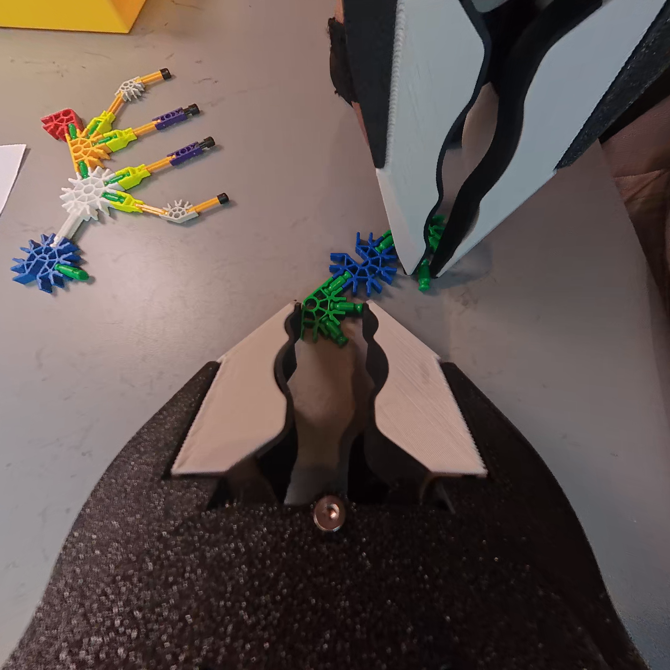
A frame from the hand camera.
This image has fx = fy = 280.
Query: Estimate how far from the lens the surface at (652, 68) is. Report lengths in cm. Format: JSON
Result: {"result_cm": 7.8}
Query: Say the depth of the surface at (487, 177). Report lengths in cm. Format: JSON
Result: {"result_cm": 10.8}
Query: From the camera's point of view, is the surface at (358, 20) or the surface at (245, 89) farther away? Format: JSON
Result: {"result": "surface at (245, 89)"}
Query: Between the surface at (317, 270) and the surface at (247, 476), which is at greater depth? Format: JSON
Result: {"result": "surface at (317, 270)"}
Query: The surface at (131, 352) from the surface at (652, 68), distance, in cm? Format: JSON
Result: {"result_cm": 23.2}
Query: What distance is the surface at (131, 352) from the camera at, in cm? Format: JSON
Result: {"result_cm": 15.7}
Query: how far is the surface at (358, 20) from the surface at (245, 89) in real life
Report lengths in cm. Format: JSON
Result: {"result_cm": 18.3}
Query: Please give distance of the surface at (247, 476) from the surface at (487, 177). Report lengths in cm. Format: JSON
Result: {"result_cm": 12.9}
